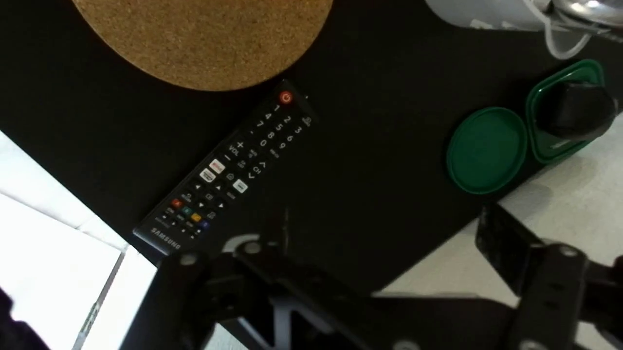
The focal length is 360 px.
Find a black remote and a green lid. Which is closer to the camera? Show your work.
Black remote: at (219, 181), depth ≈ 27.8 cm
Green lid: at (487, 147), depth ≈ 34.4 cm
Comparison: 27.8 < 34.4
Closer: black remote
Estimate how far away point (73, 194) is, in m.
0.271
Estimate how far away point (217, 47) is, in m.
0.256
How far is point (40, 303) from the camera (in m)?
1.079
